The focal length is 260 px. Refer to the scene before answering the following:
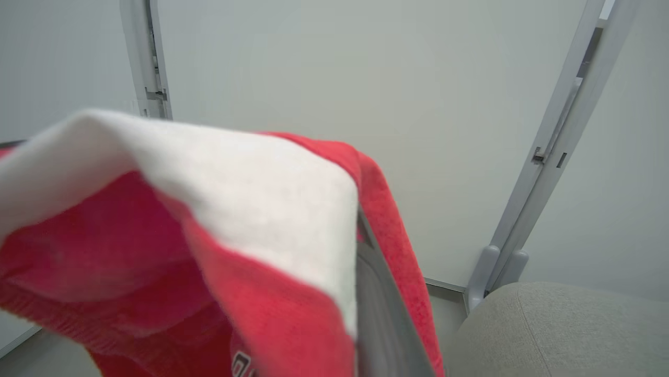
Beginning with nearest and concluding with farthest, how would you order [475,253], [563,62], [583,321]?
[583,321] → [563,62] → [475,253]

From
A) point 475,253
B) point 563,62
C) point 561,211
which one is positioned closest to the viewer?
point 563,62

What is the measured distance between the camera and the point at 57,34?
1.442ft

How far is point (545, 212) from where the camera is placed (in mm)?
590

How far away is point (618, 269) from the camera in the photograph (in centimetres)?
58.7

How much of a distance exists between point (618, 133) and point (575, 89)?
12.7 cm

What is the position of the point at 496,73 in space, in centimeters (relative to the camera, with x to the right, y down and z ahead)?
(33.3, -23.4, 51.3)

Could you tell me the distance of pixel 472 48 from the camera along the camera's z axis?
50.8 centimetres

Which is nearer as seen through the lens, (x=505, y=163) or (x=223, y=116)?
(x=505, y=163)

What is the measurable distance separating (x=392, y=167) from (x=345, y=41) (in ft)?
1.019

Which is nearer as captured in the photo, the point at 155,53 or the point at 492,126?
the point at 492,126

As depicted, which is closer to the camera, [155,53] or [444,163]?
[444,163]

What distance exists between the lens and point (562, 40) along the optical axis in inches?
18.27

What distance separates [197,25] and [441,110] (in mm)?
635

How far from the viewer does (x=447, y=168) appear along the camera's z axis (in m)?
0.611

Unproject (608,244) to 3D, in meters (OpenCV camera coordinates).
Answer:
(0.647, 0.132, 0.572)

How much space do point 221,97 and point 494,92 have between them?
2.182 ft

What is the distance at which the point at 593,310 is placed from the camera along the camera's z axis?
33.4cm

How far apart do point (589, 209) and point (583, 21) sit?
1.289 feet

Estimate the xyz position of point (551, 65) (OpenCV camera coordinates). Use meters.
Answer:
(0.426, -0.240, 0.484)

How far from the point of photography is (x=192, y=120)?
725mm

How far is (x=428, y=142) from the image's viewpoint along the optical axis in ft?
1.969

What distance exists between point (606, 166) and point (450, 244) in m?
0.371
